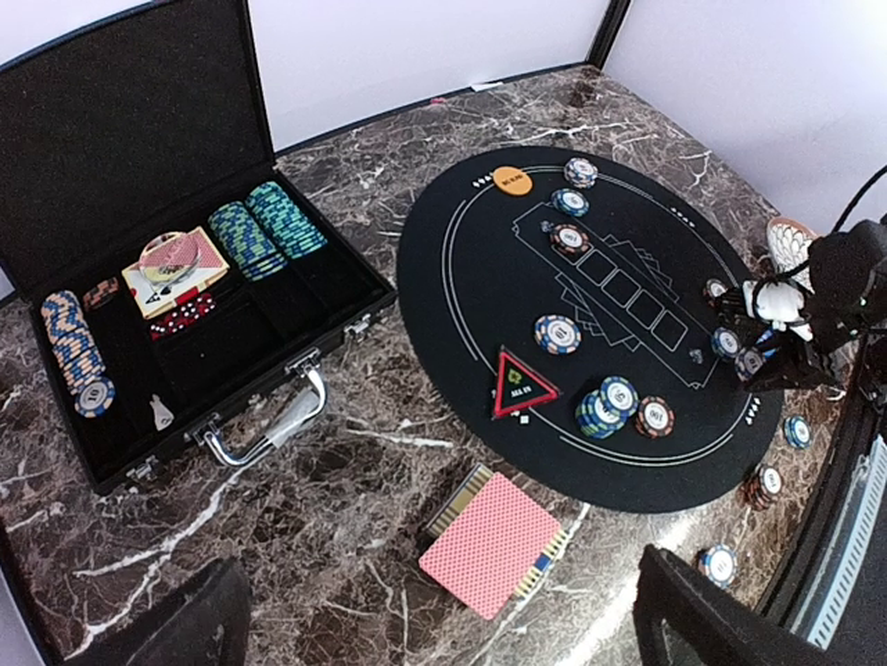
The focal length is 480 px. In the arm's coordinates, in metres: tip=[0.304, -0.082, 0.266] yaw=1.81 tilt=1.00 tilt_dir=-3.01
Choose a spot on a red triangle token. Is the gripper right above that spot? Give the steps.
Red triangle token: pixel (521, 389)
Where the gripper would land: (380, 601)
Gap right in the image ~ 0.114 m
Gap up in the image ~ 0.174 m
Image right, in the arm's axes = (cos(yaw), sin(yaw)) = (cos(1.81), sin(1.81)) = (-0.237, 0.972)
Image up, in the arm's axes = (-sin(yaw), cos(yaw)) = (-0.972, -0.237)
Move = gap right * image right + gap up * image up = 0.114 * (-0.237, 0.972) + 0.174 * (-0.972, -0.237) = (-0.196, 0.070) m
Target = tip + move = (0.304, -0.082) + (-0.196, 0.070) = (0.108, -0.012) m
Distance to move = sqrt((-0.196)**2 + 0.070**2) = 0.208 m
Lined up (within 0.02 m)? 0.208 >= 0.02, so no
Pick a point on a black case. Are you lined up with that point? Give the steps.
Black case: pixel (133, 124)
Where the gripper would land: (380, 601)
Gap right in the image ~ -0.248 m
Gap up in the image ~ 0.332 m
Image right, in the arm's axes = (cos(yaw), sin(yaw)) = (cos(1.81), sin(1.81)) = (-0.237, 0.972)
Image up, in the arm's axes = (-sin(yaw), cos(yaw)) = (-0.972, -0.237)
Move = gap right * image right + gap up * image up = -0.248 * (-0.237, 0.972) + 0.332 * (-0.972, -0.237) = (-0.264, -0.320) m
Target = tip + move = (0.304, -0.082) + (-0.264, -0.320) = (0.040, -0.402) m
Distance to move = sqrt((-0.264)**2 + (-0.320)**2) = 0.415 m
Lined up (within 0.02 m)? 0.415 >= 0.02, so no
